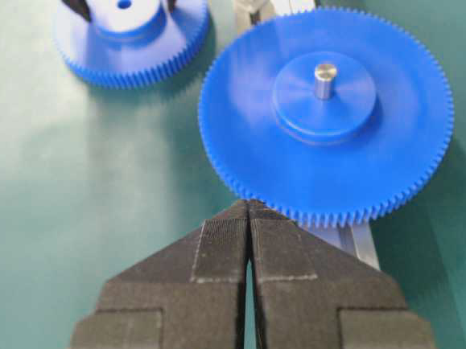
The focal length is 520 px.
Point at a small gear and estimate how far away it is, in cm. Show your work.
Location: (134, 43)
Opposite edges: (56, 44), (201, 44)
Size in the image = 201 - 56 = 145 px
Real size ≈ 11.0 cm
Depth = focal length * real size / size in the image = 520 * 11.0 / 145 = 39.4 cm
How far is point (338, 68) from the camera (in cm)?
30.2
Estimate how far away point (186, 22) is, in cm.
38.8
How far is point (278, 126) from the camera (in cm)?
30.0
